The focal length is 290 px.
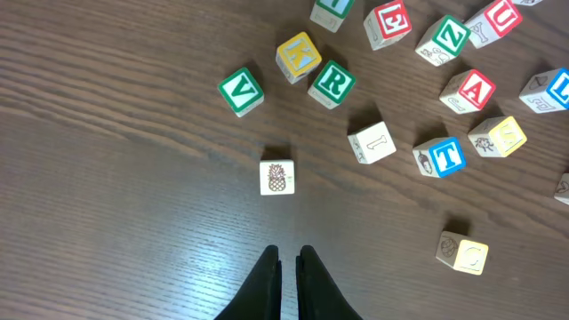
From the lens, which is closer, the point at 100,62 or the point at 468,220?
the point at 100,62

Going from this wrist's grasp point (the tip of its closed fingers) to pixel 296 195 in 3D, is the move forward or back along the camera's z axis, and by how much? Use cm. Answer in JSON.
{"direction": "forward", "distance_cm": 19.2}

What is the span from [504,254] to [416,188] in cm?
12.6

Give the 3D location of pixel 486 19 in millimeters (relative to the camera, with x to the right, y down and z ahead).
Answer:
(188, -133, 268)

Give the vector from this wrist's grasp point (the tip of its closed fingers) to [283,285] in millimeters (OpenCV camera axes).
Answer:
(-2, 92, 194)

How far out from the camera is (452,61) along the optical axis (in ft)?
0.976

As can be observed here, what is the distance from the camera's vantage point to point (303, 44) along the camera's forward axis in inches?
9.95

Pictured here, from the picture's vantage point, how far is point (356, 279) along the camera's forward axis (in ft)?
0.971

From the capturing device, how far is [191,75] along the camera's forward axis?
276 mm

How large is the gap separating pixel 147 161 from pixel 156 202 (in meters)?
0.040

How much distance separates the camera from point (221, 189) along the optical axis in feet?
0.923

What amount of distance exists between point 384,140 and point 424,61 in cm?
10.4

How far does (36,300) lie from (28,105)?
0.598ft

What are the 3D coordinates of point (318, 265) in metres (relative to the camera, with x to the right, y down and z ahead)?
(0.009, 0.028, 0.078)

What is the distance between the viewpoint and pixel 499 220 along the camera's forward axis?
308mm

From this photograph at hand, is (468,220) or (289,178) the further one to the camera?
(468,220)

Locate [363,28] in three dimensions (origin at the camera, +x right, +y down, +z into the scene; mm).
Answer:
(77, -133, 288)

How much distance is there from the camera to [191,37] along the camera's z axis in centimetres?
27.5

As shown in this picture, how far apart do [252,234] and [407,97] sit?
20.9cm

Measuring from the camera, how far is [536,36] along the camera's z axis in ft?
0.999

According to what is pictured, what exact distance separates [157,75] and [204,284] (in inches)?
8.18

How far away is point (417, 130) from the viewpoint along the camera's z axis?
296 millimetres

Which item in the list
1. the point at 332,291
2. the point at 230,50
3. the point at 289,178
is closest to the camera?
the point at 332,291

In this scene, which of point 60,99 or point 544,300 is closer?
point 60,99

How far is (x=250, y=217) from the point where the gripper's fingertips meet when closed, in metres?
0.194

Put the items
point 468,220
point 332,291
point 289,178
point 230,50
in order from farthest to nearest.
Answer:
point 468,220
point 230,50
point 289,178
point 332,291

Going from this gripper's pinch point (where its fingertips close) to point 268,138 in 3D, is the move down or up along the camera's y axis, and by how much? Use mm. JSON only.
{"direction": "up", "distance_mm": 56}
